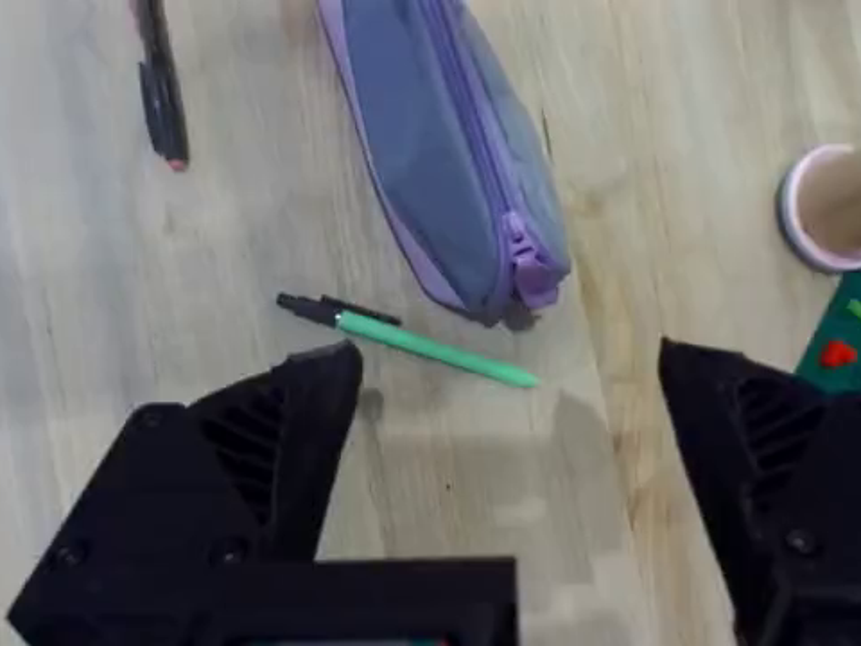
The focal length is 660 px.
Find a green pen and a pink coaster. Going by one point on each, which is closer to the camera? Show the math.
Green pen: pixel (329, 314), depth: about 34.5 cm
Pink coaster: pixel (827, 261), depth: about 40.3 cm
Depths: 34.5 < 40.3
Answer: green pen
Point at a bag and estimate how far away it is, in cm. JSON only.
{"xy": [460, 173], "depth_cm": 28.4}
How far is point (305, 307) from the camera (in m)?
0.343
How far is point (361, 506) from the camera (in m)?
0.347
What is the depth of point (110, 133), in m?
0.336
